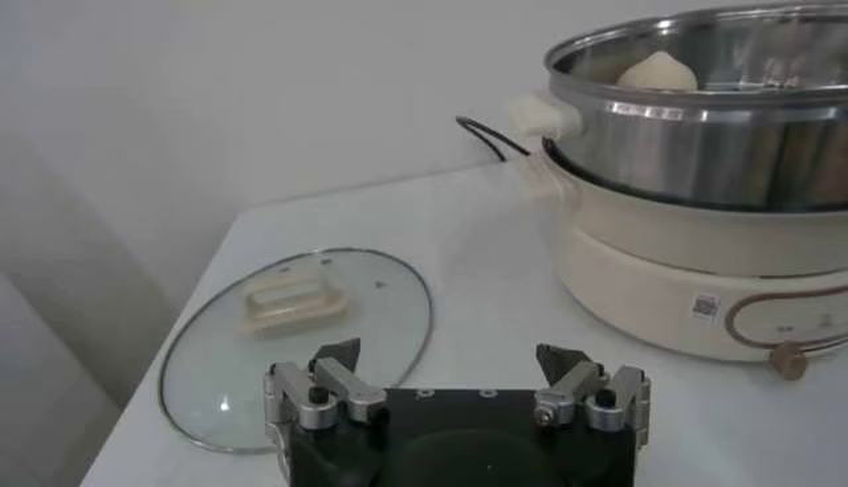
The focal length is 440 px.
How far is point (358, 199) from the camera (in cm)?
69.7
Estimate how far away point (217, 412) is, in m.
0.377
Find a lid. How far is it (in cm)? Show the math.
Pixel: (337, 294)
Edge pixels: (164, 413), (422, 278)
Apparent span = sqrt((422 - 164)**2 + (413 - 278)**2) = 291 px
True span ~ 27.9 cm
Distance from the camera = focal length * true span / apparent span = 440 * 27.9 / 291 = 42.2 cm
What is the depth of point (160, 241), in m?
0.765
